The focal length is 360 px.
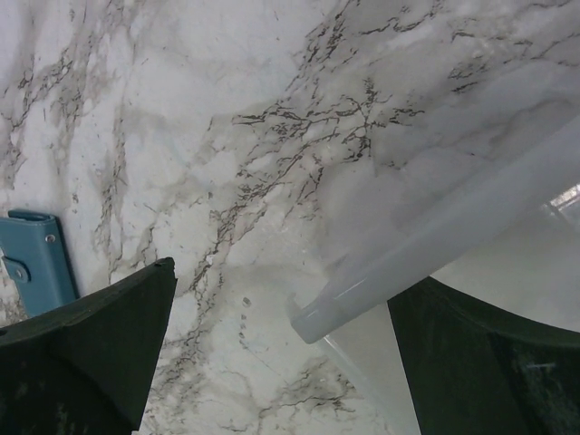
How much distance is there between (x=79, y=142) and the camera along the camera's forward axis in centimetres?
25.9

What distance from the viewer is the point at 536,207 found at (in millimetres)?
145

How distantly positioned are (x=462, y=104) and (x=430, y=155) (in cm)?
2.4

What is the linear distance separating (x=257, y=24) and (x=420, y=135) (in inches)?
3.76

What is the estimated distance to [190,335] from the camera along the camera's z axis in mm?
271

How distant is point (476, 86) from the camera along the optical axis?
14.1 centimetres

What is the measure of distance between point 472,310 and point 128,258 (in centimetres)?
25.5

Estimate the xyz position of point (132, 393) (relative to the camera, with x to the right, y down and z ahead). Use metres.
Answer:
(-0.050, 0.054, 0.110)

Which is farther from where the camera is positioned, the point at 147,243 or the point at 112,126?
the point at 147,243

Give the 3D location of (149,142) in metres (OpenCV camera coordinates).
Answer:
(-0.093, -0.050, 0.228)

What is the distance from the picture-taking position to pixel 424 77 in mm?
148

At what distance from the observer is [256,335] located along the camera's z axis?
240mm

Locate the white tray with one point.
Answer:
(435, 227)

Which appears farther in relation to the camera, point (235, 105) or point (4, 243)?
point (4, 243)

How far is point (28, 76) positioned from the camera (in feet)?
0.858

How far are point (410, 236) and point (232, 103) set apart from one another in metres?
0.116

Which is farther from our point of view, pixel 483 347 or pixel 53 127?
pixel 53 127

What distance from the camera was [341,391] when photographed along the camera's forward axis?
8.76 inches

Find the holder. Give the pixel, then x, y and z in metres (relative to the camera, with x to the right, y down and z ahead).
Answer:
[27, 258], at (-0.234, 0.034, 0.310)
